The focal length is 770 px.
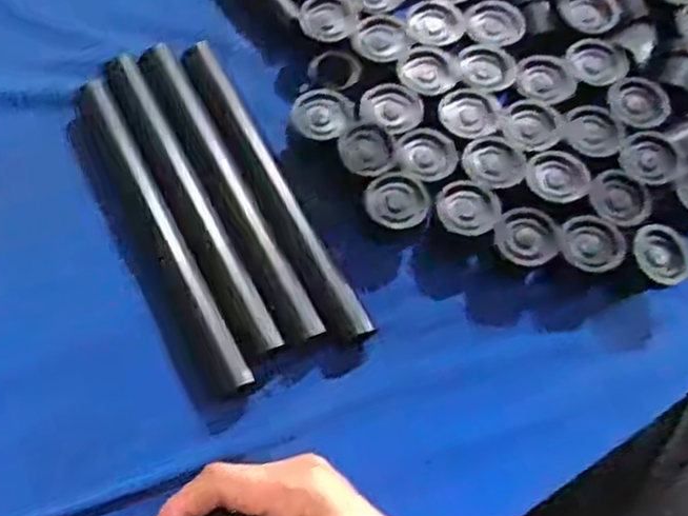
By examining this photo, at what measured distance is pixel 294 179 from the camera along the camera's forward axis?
1.572 feet

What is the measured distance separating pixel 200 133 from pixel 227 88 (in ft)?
0.12

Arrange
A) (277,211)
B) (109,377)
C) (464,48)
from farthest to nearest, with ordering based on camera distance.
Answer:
(464,48) → (277,211) → (109,377)

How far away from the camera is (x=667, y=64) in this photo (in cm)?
55.1

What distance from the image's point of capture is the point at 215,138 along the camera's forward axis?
483 mm

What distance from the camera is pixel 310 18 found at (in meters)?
0.52

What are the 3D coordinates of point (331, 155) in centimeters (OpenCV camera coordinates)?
(-1.0, -6.0, 47.8)

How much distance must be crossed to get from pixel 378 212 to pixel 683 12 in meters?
0.24

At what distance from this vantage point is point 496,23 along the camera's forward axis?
1.742ft

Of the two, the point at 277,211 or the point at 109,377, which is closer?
the point at 109,377

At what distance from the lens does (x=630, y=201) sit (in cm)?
49.4

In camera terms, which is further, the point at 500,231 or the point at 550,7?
the point at 550,7

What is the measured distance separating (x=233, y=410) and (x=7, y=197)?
0.20 metres

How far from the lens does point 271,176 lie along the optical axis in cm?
47.8

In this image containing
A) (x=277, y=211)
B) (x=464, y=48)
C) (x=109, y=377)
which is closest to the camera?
(x=109, y=377)

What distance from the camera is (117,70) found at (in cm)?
48.9

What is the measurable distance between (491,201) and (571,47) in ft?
0.42

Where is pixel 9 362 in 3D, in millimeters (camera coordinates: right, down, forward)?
(-190, 59, 410)

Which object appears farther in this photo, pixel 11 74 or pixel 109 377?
pixel 11 74

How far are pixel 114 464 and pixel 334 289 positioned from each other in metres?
0.16

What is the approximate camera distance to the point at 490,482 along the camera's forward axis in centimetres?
46.9

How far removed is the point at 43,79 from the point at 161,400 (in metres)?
0.24

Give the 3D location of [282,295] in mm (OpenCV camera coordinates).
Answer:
(-37, 22, 444)
